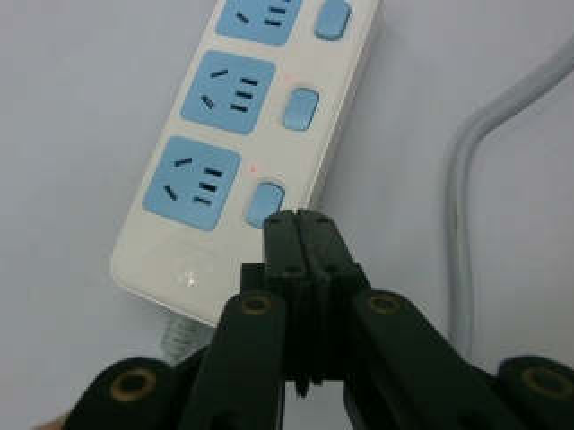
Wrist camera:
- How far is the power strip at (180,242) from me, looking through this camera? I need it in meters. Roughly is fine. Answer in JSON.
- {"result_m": 0.15}
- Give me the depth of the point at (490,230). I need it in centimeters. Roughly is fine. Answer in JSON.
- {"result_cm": 17}
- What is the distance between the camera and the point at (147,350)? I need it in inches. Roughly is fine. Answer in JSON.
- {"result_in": 7}
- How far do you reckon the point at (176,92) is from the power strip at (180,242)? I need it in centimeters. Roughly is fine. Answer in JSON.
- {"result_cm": 9}
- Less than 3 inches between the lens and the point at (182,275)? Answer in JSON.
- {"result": false}
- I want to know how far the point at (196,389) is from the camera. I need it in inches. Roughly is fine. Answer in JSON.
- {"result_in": 2}
